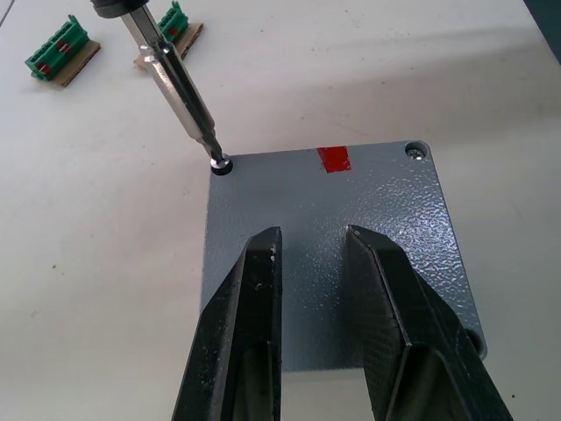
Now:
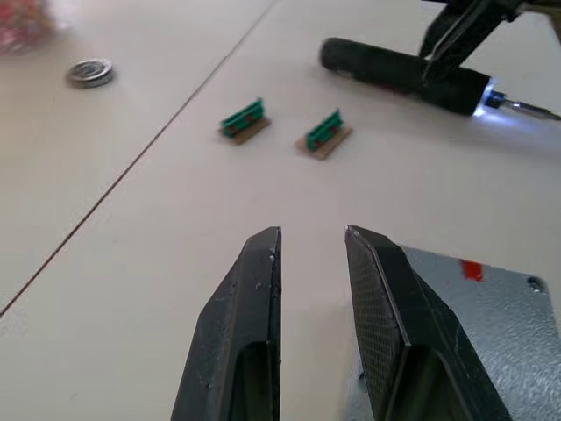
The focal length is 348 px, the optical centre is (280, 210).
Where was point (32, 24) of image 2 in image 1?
out of view
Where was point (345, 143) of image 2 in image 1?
[198, 44]
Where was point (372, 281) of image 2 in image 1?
on the gripper
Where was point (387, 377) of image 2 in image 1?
on the gripper
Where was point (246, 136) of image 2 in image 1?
[70, 73]
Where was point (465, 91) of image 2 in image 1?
out of view
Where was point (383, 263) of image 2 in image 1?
on the gripper
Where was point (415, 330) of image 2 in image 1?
on the gripper
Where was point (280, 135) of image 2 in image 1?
[114, 58]
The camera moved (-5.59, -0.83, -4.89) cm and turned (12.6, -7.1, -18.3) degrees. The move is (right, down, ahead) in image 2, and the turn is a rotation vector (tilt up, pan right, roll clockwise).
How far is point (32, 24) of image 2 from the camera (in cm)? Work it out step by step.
Same point in image 1: out of view, so can't triangulate
Depth ~ 41.3 cm
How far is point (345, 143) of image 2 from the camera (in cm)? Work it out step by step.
Same point in image 1: (198, 44)
Lens distortion: small
Corrected for the turn = (198, 44) rotated by (-12.6, 7.1, 18.3) degrees = (286, 122)
Shift in x = 286 - 345 = -59 px
Pixels from centre = 286 - 280 = 6 px
Depth = (focal length * move right - pixels from centre * move ahead) / shift = (348 * (-5.59) - 6 * (-4.89)) / (-59) = (-1945.32 - (-29.34)) / (-59) = -1915.98 / (-59) = 32.5 cm
